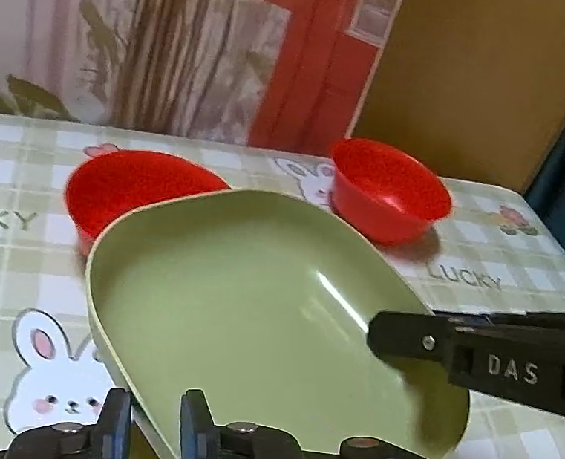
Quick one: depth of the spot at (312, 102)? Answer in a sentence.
It's roughly 0.550m from the lens.

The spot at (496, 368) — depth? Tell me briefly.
0.184m.

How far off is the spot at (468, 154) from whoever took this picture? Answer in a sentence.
I'd say 0.648m.

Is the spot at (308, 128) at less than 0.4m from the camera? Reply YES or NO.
NO

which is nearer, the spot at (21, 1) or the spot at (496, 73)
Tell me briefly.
Closer: the spot at (21, 1)

